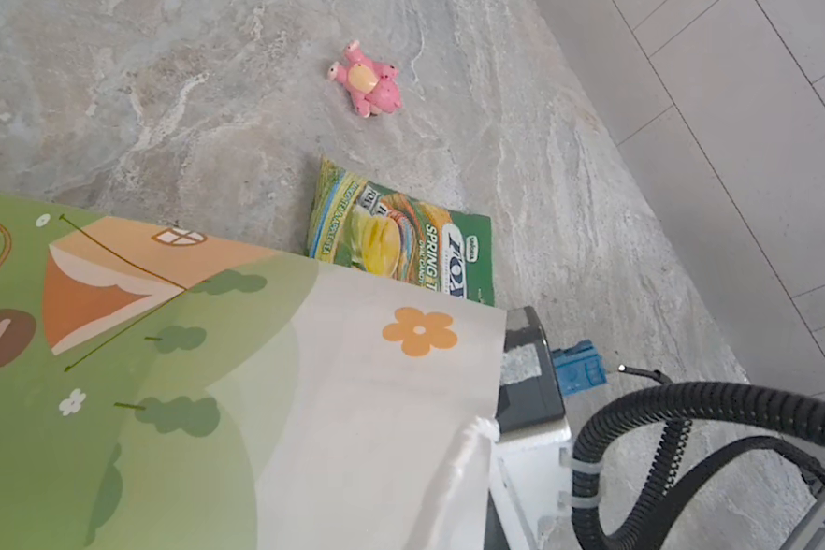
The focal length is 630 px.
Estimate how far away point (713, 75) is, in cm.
68.1
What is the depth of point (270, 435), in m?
0.178
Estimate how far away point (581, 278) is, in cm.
59.1
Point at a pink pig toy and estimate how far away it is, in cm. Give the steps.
Location: (369, 80)
Edge pixels: (338, 63), (399, 107)
Span in pixels = sqrt((399 - 338)**2 + (107 - 63)**2) = 75 px
Actual span ~ 6.5 cm
Distance from the camera = focal length * actual span / span in pixels = 630 * 6.5 / 75 = 54.6 cm
